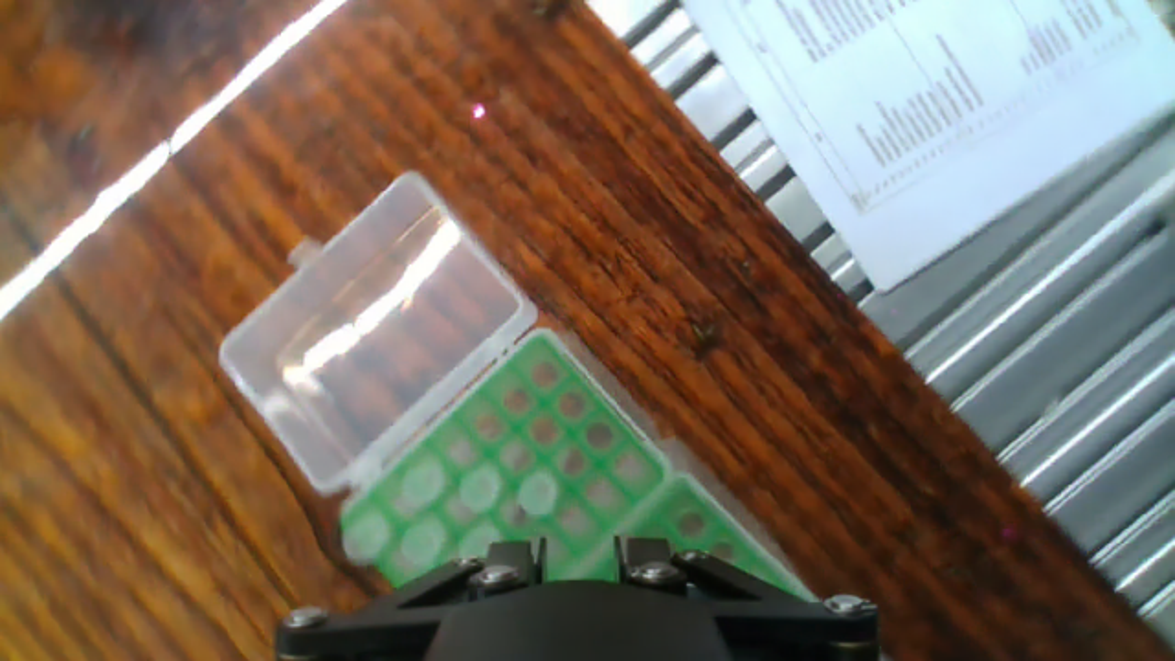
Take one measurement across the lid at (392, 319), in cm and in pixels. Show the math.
True span ≈ 15.5 cm
Edge pixels: (273, 429), (477, 242)
Apparent span = √((477 − 273)² + (429 − 242)²) = 277 px
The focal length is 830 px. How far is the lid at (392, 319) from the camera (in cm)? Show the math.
Depth = focal length × true span / apparent span = 830 × 15.5 / 277 = 46.4 cm
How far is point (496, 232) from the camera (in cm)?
45.6
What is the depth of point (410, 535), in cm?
32.7
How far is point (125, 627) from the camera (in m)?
0.475
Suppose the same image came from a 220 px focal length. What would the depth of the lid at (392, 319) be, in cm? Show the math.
Depth = focal length × true span / apparent span = 220 × 15.5 / 277 = 12.3 cm
